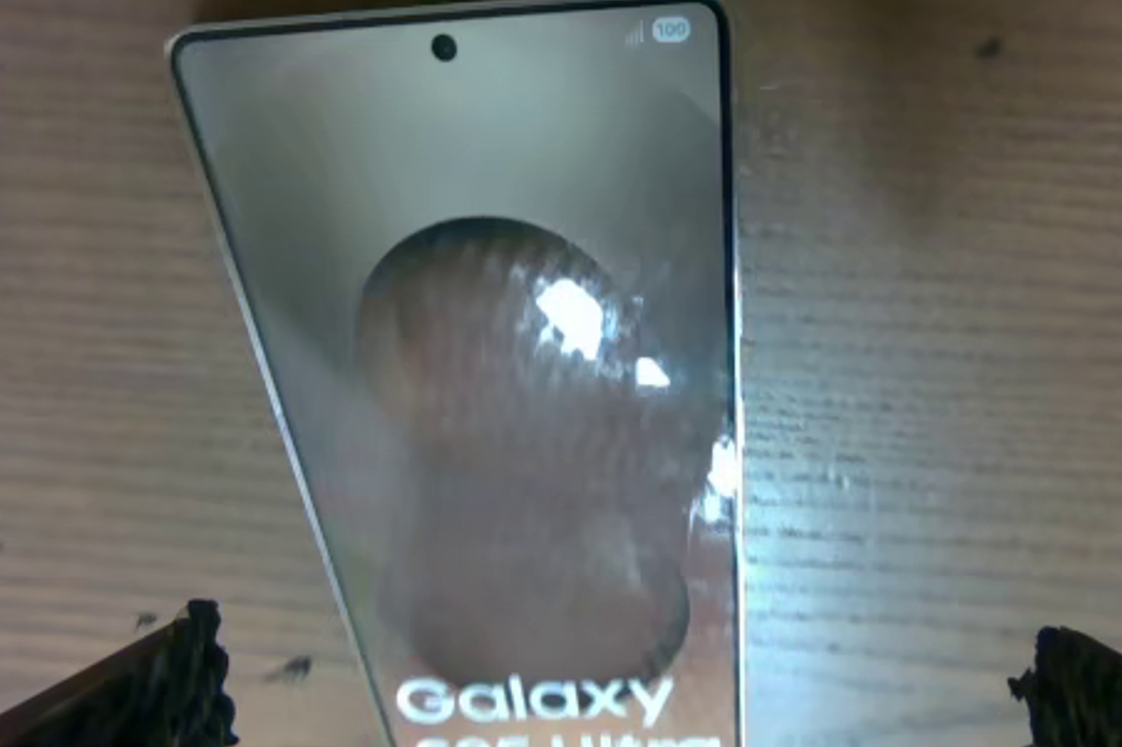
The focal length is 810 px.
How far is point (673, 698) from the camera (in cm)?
16.6
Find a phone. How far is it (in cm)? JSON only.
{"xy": [467, 152], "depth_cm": 11.3}
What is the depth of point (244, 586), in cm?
16.0
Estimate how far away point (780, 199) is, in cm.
12.7
